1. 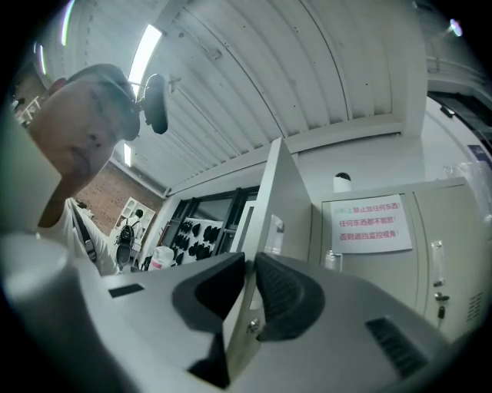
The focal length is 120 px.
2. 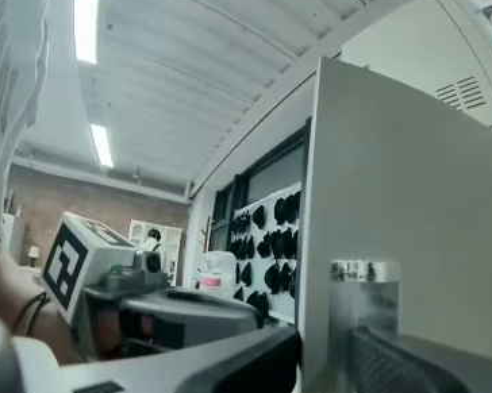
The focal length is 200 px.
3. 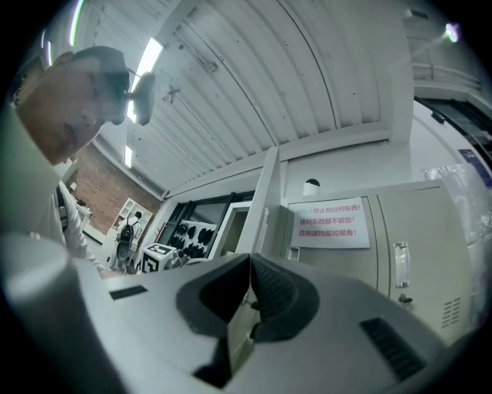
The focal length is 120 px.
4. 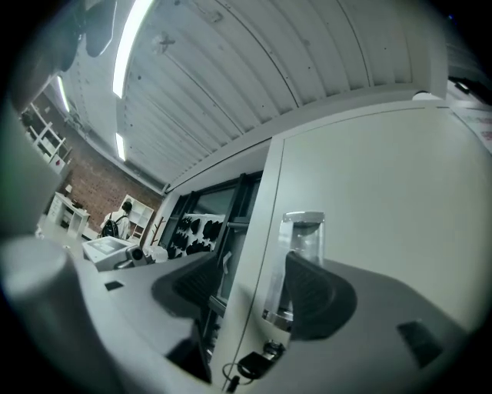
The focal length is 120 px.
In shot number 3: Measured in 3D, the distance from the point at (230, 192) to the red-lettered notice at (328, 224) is 1.82 metres.
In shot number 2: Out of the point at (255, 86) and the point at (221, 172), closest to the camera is the point at (255, 86).
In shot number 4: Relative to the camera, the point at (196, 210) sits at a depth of 2.34 metres.
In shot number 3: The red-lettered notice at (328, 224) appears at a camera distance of 0.29 metres.
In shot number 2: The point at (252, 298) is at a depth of 2.06 metres.
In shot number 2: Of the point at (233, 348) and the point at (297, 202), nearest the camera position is the point at (233, 348).
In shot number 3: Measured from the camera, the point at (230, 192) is 2.02 metres away.
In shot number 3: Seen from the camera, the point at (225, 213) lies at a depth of 1.76 metres.
